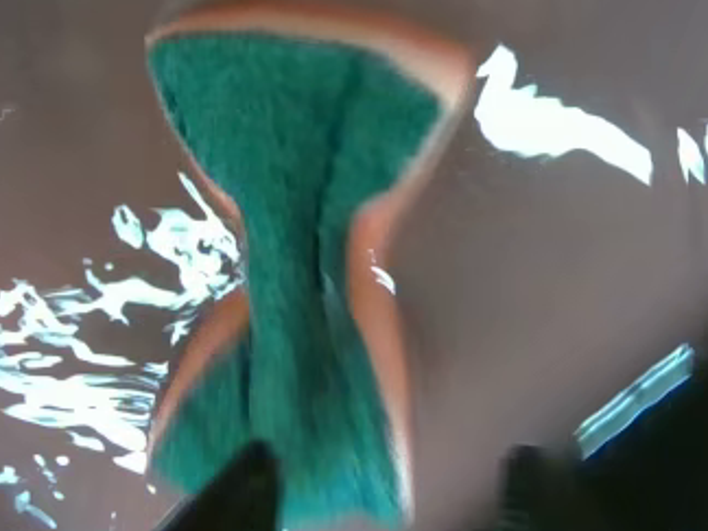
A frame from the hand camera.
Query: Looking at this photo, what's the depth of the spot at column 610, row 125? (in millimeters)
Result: 134 millimeters.
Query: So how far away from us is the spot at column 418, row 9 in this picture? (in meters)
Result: 0.125 meters.
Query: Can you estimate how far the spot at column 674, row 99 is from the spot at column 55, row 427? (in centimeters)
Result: 14.3 centimeters.
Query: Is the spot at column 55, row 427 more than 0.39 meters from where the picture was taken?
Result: No.
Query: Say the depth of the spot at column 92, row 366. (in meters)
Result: 0.150 meters.
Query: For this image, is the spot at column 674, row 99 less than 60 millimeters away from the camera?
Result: No.
